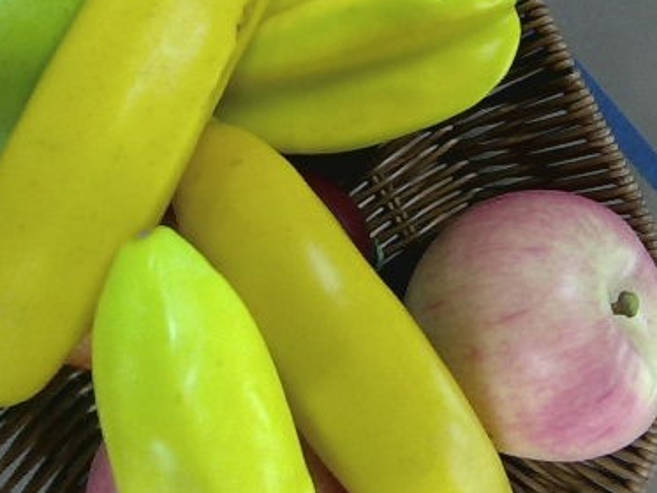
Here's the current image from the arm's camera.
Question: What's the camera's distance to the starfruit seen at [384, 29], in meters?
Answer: It's roughly 0.213 meters from the lens.

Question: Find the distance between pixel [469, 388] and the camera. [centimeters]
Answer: 23.6 centimeters or so.

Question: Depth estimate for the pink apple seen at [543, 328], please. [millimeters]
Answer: 226 millimeters, roughly.

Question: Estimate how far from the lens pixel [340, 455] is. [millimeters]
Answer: 202 millimeters, roughly.

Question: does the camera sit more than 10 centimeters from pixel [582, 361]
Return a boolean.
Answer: true

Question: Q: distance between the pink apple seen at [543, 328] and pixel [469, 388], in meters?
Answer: Best guess: 0.028 meters.

